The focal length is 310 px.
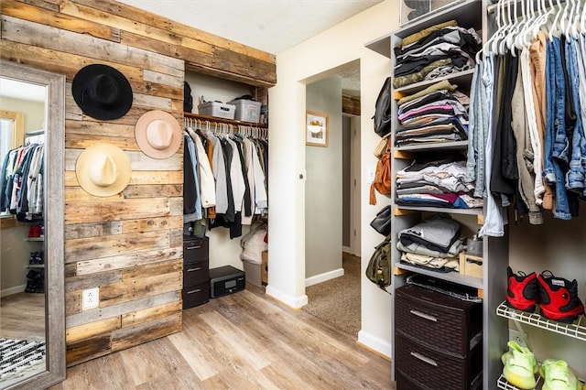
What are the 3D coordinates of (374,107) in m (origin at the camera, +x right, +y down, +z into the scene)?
(0.57, -0.61, 2.19)

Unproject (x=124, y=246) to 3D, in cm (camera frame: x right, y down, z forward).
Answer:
(-120, 37, 222)

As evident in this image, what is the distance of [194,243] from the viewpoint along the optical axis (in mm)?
2973

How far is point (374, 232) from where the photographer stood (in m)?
2.23

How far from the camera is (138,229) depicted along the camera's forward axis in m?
2.28

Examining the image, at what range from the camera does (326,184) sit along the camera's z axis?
3.75 meters

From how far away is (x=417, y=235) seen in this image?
1647 mm

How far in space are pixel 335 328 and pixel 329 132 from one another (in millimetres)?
2178

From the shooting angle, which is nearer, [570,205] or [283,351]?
[570,205]

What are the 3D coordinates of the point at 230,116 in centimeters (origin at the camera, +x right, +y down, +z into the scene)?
(-63, -79, 315)

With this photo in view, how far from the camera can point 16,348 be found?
1811 mm

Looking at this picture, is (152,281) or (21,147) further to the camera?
(152,281)

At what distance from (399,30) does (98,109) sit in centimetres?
195

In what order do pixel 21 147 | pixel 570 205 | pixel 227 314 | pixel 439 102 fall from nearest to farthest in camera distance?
pixel 570 205
pixel 439 102
pixel 21 147
pixel 227 314

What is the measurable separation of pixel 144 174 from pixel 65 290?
89 centimetres

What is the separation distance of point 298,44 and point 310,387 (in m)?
2.70

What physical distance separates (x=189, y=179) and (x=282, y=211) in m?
0.93

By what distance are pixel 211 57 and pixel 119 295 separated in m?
2.04

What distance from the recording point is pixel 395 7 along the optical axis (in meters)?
2.07

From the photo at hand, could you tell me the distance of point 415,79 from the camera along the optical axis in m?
1.64

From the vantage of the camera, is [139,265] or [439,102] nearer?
[439,102]

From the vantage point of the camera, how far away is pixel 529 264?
1.64 meters

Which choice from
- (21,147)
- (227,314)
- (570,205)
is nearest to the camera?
(570,205)
